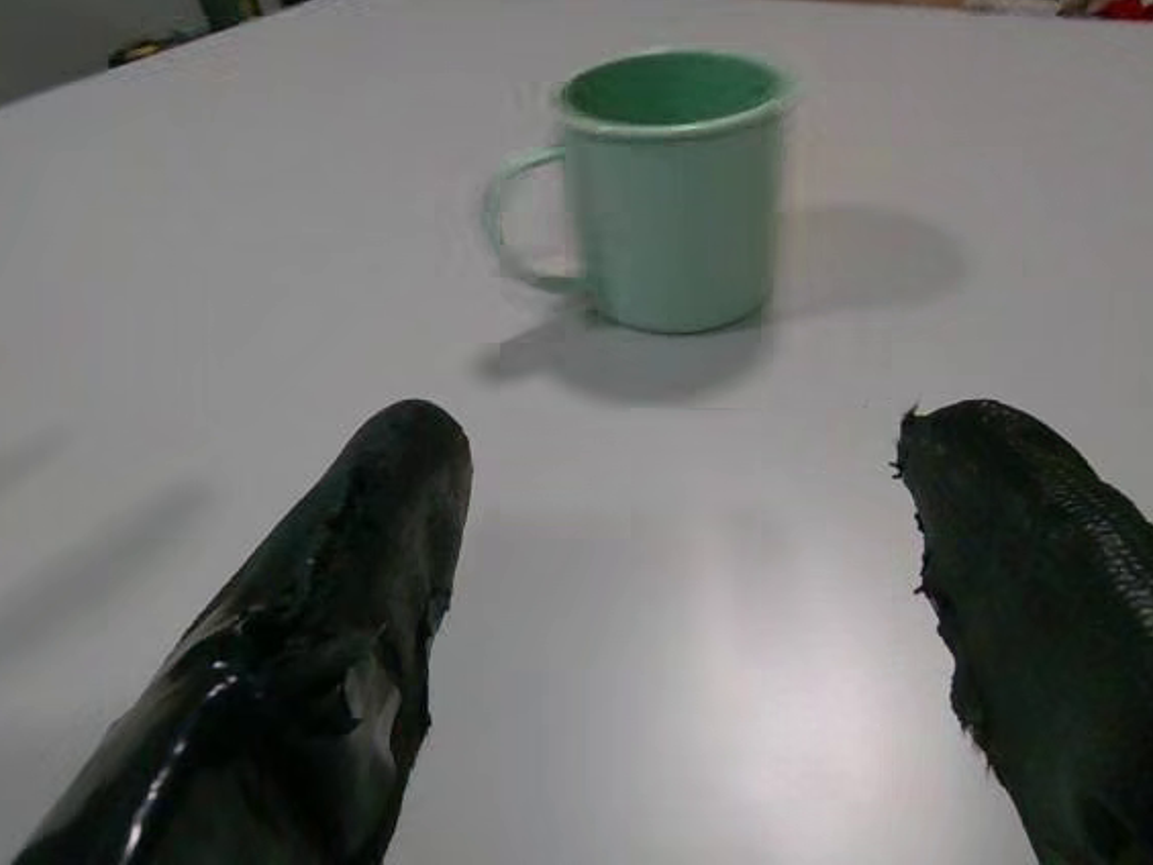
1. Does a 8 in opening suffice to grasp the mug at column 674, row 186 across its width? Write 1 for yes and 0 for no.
1
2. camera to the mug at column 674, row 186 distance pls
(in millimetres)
264 mm
